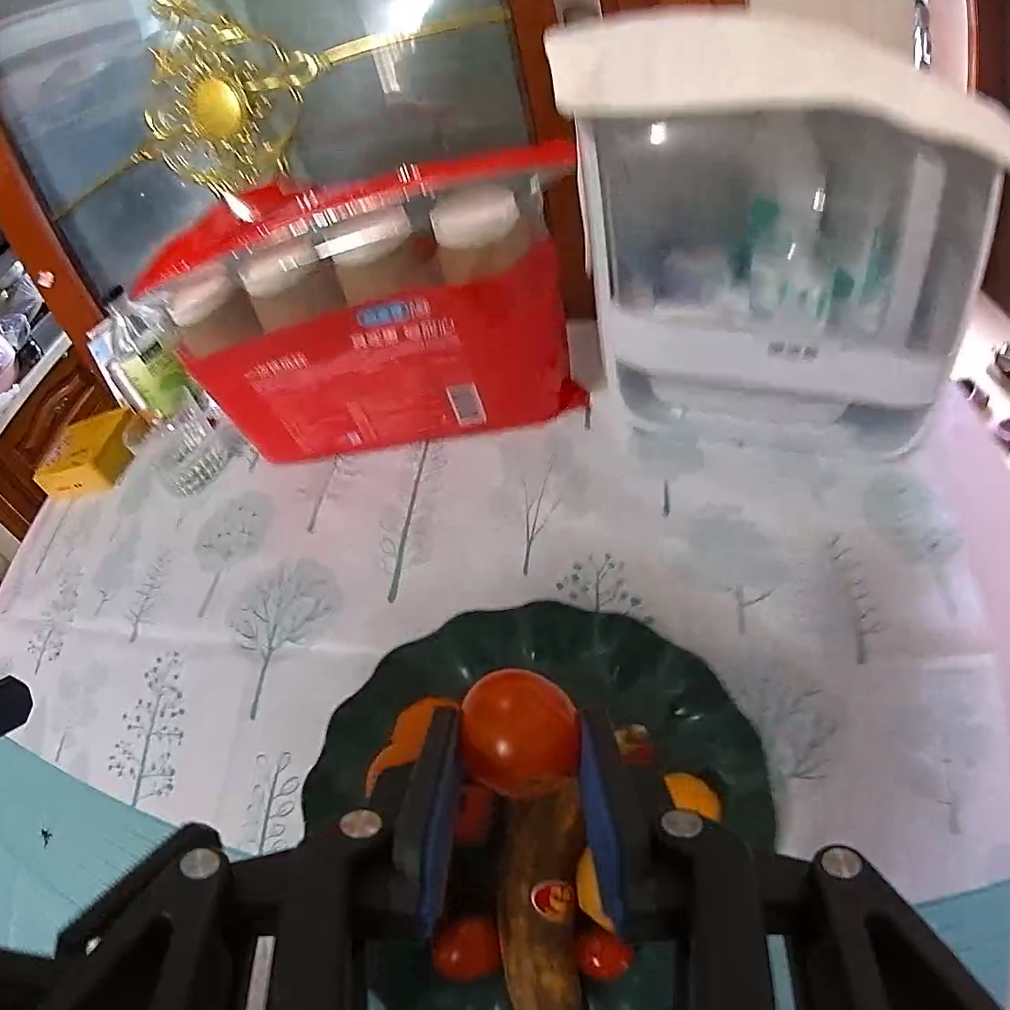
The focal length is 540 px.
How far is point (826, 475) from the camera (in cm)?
34.5
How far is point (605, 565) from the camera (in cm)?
33.7
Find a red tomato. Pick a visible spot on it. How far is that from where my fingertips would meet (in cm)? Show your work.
Where the fingertips would meet: at (522, 728), depth ≈ 12.9 cm
Red tomato: at (517, 742), depth ≈ 10.9 cm
Forward = object depth - fingertip depth = 10.9 - 12.9 = -2.0 cm
Right of the fingertips ≈ -0.1 cm
Down from the fingertips ≈ -0.3 cm
Straight-line distance = sqrt(forward^2 + right^2 + down^2) = sqrt((-2.0)^2 + (-0.1)^2 + (-0.3)^2) = 2.0 cm
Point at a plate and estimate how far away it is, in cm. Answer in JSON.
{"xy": [561, 632], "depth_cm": 29.4}
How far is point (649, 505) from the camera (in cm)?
35.7
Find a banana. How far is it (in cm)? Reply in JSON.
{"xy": [543, 926], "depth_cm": 19.8}
